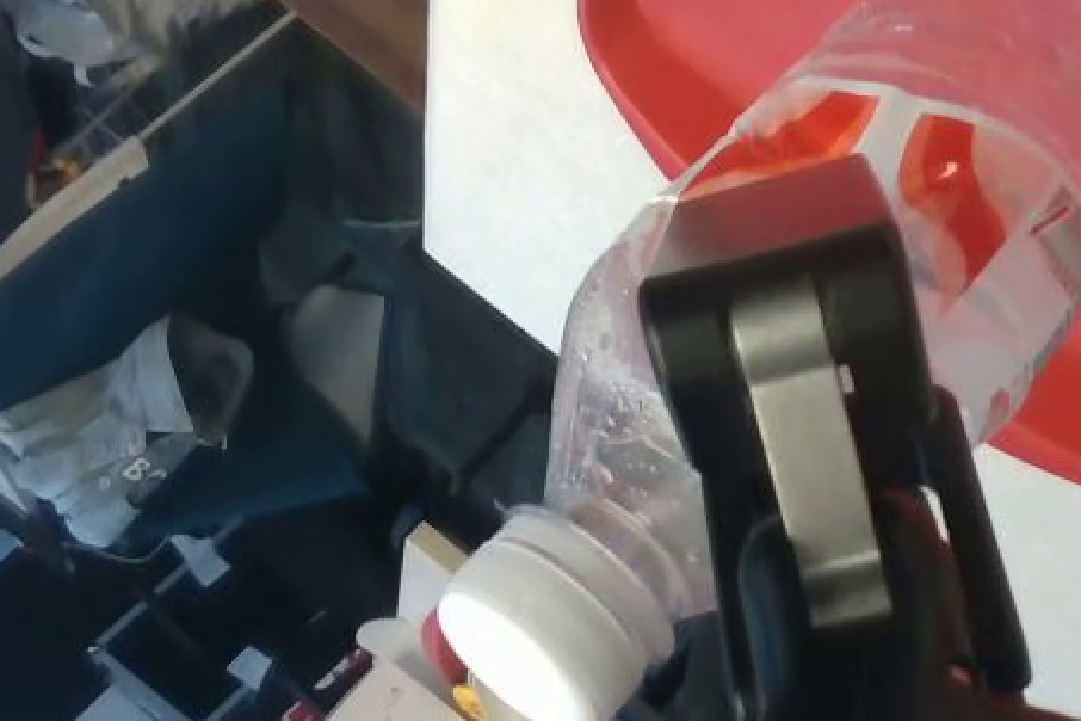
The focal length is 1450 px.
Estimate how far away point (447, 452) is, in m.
1.794
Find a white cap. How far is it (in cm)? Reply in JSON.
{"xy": [547, 617], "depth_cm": 21.0}
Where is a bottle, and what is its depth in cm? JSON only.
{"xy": [1032, 72], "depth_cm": 21.3}
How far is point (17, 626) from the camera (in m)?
4.338
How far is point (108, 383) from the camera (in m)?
1.885
